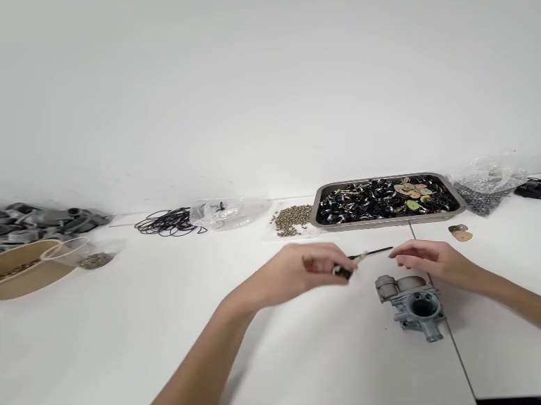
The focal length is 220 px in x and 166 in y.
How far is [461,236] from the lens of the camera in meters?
0.310

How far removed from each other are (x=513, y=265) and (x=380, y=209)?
25.6 cm

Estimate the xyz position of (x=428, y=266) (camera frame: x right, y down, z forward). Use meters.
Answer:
(0.185, 0.106, 0.225)

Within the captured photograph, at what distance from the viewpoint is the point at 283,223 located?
54.4 cm

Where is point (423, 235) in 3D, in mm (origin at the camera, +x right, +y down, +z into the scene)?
(274, 86, 349)

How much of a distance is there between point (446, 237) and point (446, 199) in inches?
4.51

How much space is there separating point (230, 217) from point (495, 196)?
0.590 m

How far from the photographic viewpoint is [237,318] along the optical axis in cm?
24.0

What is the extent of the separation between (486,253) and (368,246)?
8.05 inches

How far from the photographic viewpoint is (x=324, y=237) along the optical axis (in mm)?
442

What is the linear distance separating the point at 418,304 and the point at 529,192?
0.432m

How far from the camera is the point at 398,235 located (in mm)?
369

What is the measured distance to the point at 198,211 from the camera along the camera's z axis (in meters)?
0.629

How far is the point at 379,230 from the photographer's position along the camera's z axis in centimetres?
40.4

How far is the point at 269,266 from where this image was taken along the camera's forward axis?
25.1 cm

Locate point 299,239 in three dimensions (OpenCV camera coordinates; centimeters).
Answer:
(5.6, 9.9, 46.3)

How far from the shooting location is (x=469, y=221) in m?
0.330

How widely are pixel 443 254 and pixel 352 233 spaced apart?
8.05 inches
